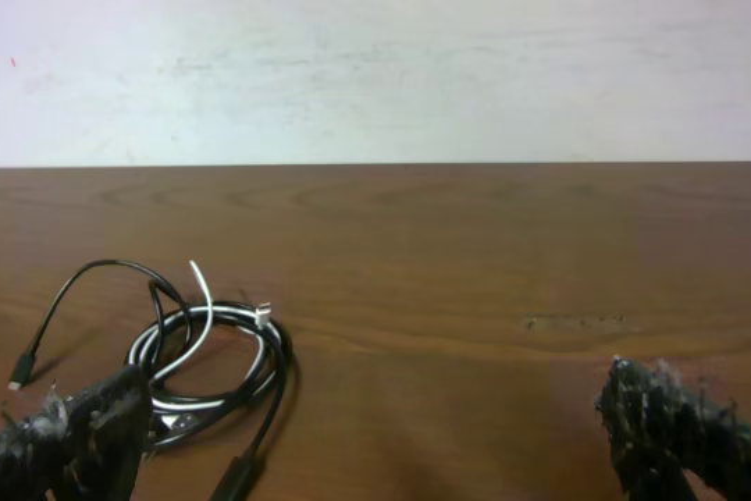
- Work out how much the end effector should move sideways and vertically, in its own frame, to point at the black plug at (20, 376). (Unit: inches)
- 10.2 inches left; 6.1 inches down
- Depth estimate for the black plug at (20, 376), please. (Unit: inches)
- 13.1 inches
